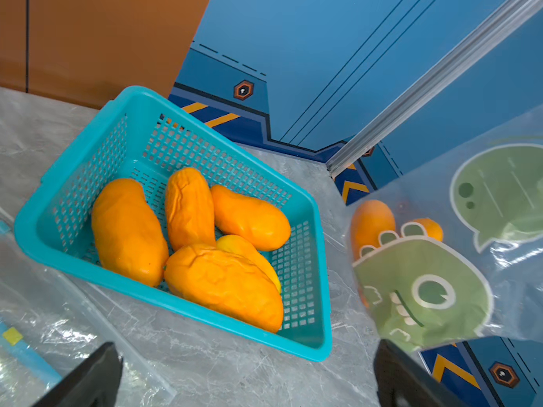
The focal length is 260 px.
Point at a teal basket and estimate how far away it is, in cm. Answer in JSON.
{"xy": [143, 138], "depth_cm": 40.3}
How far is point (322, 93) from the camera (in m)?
0.614
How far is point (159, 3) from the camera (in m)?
0.363
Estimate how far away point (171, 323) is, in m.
0.336
